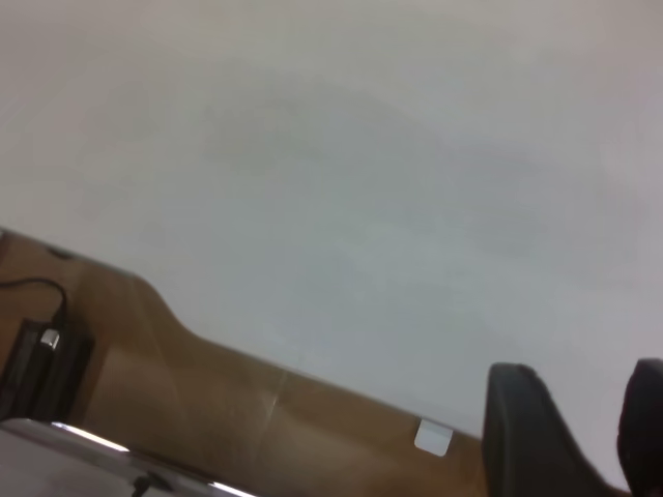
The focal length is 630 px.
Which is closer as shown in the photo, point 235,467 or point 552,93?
point 552,93

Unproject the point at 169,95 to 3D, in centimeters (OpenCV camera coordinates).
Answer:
(-11.3, -11.4, 45.6)

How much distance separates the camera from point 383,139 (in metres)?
0.44

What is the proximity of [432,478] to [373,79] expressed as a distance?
679 millimetres

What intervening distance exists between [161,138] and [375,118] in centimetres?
15.2

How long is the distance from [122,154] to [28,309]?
2.553 feet

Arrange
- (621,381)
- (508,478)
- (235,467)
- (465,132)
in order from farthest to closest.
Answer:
(235,467), (465,132), (621,381), (508,478)

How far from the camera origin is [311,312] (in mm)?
410

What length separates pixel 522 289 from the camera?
1.350 feet

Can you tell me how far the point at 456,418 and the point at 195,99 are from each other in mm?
282

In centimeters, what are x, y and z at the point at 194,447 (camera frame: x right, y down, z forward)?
(-21.2, 31.3, 102.1)

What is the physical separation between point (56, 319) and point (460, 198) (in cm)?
85.4

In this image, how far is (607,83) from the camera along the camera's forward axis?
1.479 feet

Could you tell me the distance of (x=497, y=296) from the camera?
16.16 inches

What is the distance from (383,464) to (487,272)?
656 mm

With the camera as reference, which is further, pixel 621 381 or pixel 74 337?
pixel 74 337

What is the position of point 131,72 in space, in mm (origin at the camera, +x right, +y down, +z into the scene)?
(-141, -132, 462)

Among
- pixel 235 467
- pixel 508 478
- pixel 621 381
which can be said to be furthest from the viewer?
pixel 235 467

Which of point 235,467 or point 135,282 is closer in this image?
point 135,282

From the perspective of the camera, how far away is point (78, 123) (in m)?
0.45

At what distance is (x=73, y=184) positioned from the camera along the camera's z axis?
439 millimetres

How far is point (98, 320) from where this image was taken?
1082 millimetres

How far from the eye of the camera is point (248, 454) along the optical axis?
3.330ft
